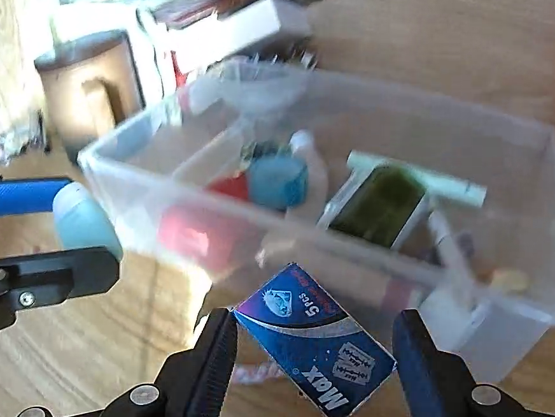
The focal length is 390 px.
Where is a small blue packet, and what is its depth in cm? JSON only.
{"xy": [324, 351], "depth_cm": 11.2}
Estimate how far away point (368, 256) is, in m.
0.14
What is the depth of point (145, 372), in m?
0.18
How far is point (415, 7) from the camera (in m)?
0.31
